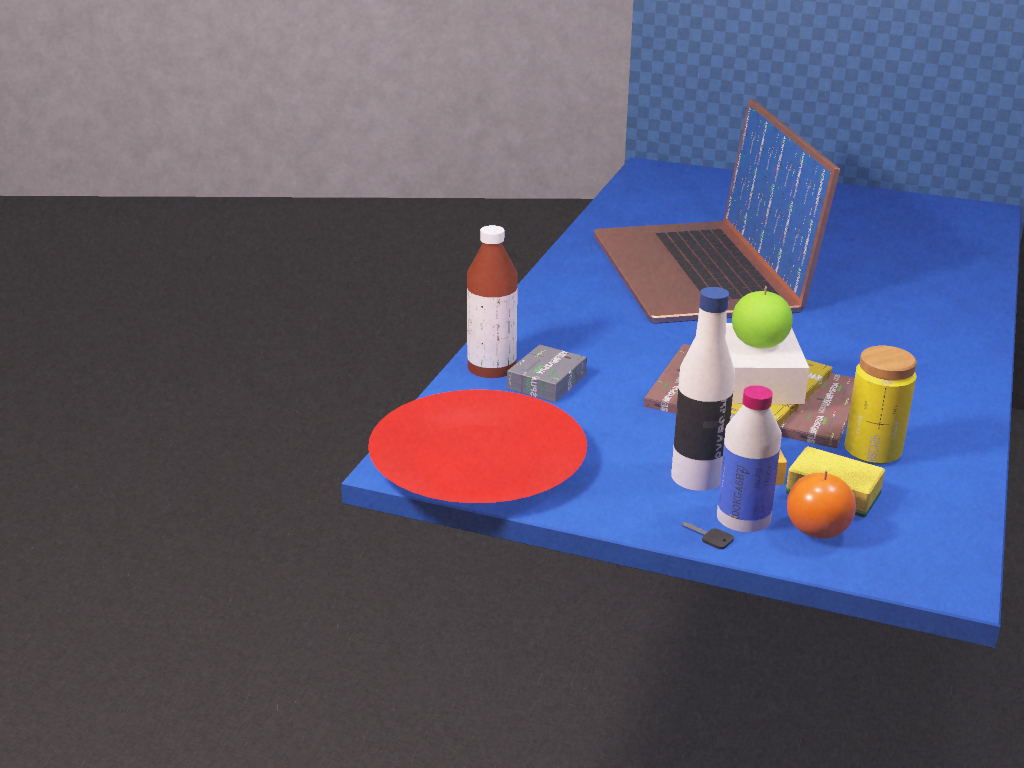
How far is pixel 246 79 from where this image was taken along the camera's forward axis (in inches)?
165.32

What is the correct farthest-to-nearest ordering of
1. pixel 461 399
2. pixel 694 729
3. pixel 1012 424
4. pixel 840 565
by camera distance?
pixel 1012 424 → pixel 694 729 → pixel 461 399 → pixel 840 565

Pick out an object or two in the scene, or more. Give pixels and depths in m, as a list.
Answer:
- bottle [704,398]: 1.400 m
- plate [477,446]: 1.527 m

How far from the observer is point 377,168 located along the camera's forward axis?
4.35 metres

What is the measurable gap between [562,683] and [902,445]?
0.97 m

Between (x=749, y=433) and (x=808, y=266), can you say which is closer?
(x=749, y=433)

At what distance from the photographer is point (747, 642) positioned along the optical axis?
7.813 ft

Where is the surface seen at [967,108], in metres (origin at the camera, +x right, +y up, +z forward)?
(0.783, 0.474, 2.222)

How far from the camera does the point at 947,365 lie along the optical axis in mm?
1730

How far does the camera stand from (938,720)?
220.7 cm

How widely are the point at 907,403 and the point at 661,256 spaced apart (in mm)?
627

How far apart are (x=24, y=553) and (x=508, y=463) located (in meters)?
1.49

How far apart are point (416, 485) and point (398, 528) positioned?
127.8 cm

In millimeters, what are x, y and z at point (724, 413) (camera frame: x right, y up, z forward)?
(233, -32, 1416)

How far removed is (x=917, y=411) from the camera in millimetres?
1620

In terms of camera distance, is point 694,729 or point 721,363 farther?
point 694,729

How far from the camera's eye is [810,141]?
2.34 meters

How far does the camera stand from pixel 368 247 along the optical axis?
4.01 meters
